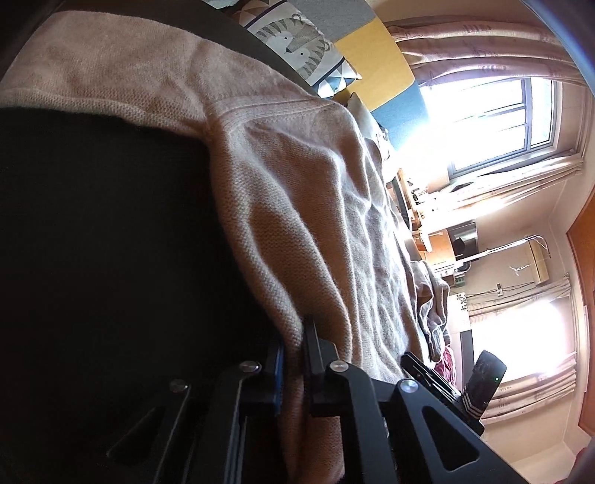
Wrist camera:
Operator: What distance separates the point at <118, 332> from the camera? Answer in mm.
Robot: About 67 millimeters.
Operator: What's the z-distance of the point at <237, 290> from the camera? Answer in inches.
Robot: About 4.8 inches.
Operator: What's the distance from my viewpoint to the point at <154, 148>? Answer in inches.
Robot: About 3.8 inches.
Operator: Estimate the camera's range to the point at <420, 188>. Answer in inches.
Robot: About 57.4 inches.
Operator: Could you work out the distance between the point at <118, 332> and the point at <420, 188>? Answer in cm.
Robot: About 180.8 centimeters.
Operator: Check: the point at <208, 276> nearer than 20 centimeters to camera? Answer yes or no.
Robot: Yes.
